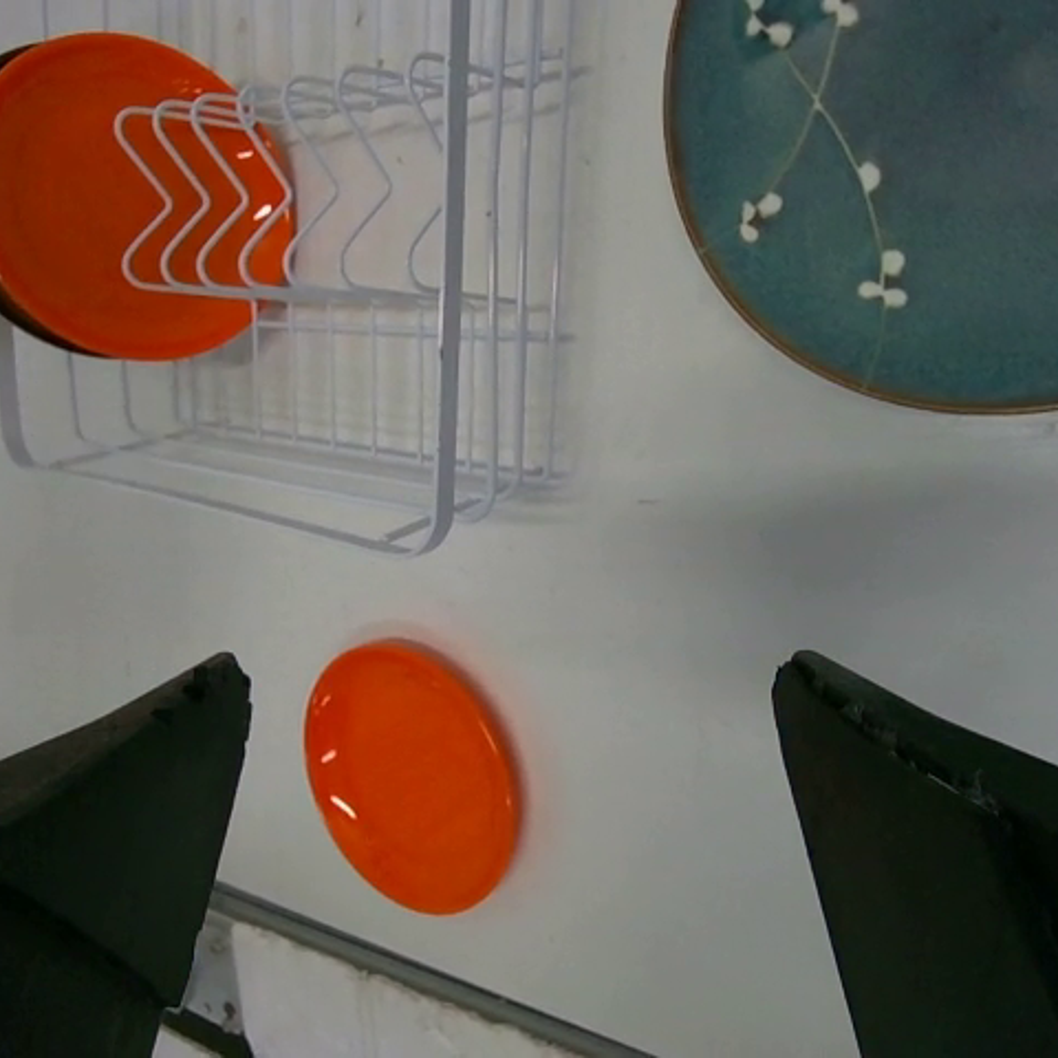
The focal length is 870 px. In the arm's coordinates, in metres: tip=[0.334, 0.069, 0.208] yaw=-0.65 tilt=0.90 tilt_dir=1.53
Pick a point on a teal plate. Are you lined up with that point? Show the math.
Teal plate: pixel (946, 199)
Spot straight below the gripper: (854, 524)
Error right in the picture: about 0.030 m
Error up in the picture: about 0.109 m
Picture right, in the arm's axes = (cos(yaw), sin(yaw)) = (cos(-0.65), sin(-0.65)) = (0.796, -0.605)
Picture up, in the arm's axes = (-sin(yaw), cos(yaw)) = (0.605, 0.796)
Move = error right * picture right + error up * picture up = 0.030 * (0.796, -0.605) + 0.109 * (0.605, 0.796) = (0.090, 0.069) m
Goal = tip + move = (0.334, 0.069) + (0.090, 0.069) = (0.424, 0.138) m
Distance to move = sqrt(0.090^2 + 0.069^2) = 0.113 m
Lined up (within 0.02 m)? 0.113 >= 0.02, so no
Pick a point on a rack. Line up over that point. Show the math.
Rack: pixel (380, 408)
Spot straight below the gripper: (854, 524)
Error right in the picture: about -0.239 m
Error up in the picture: about 0.045 m
Picture right, in the arm's axes = (cos(yaw), sin(yaw)) = (cos(-0.65), sin(-0.65)) = (0.796, -0.605)
Picture up, in the arm's axes = (-sin(yaw), cos(yaw)) = (0.605, 0.796)
Move = error right * picture right + error up * picture up = -0.239 * (0.796, -0.605) + 0.045 * (0.605, 0.796) = (-0.163, 0.180) m
Goal = tip + move = (0.334, 0.069) + (-0.163, 0.180) = (0.171, 0.249) m
Distance to move = sqrt((-0.163)^2 + 0.180^2) = 0.243 m
Already lined up (within 0.02 m)? 0.243 >= 0.02, so no
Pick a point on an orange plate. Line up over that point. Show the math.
Orange plate: pixel (404, 743)
Spot straight below the gripper: (854, 524)
Error right in the picture: about -0.229 m
Error up in the picture: about -0.135 m
Picture right, in the arm's axes = (cos(yaw), sin(yaw)) = (cos(-0.65), sin(-0.65)) = (0.796, -0.605)
Picture up, in the arm's axes = (-sin(yaw), cos(yaw)) = (0.605, 0.796)
Move = error right * picture right + error up * picture up = -0.229 * (0.796, -0.605) + (-0.135) * (0.605, 0.796) = (-0.264, 0.031) m
Goal = tip + move = (0.334, 0.069) + (-0.264, 0.031) = (0.070, 0.100) m
Distance to move = sqrt((-0.264)^2 + 0.031^2) = 0.266 m
Already lined up (within 0.02 m)? 0.266 >= 0.02, so no
